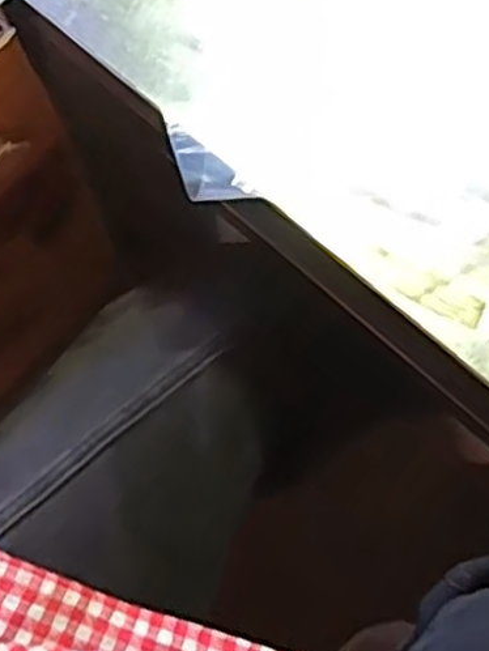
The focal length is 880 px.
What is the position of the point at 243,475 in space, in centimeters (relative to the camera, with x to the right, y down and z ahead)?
(0.0, 9.5, 59.4)

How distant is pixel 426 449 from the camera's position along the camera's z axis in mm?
918

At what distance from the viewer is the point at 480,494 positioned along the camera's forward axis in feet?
3.007

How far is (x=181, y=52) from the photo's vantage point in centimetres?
48.0

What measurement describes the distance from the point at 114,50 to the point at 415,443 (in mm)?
568

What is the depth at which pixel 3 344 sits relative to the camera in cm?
87.4

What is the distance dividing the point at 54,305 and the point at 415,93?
1.664ft

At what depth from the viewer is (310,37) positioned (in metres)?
0.489

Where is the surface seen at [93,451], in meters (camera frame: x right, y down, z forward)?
(-0.086, 0.070, 0.522)

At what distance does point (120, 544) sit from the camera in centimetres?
54.5

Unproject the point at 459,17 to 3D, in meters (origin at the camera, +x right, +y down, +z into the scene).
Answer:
(0.126, -0.180, 0.490)

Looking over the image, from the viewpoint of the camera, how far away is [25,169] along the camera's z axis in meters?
0.642

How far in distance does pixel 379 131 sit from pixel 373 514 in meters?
0.530

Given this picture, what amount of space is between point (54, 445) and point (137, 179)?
0.363 metres

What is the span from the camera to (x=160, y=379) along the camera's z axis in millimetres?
539

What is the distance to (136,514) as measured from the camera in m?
0.547

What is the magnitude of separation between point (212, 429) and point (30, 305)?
36.1 cm
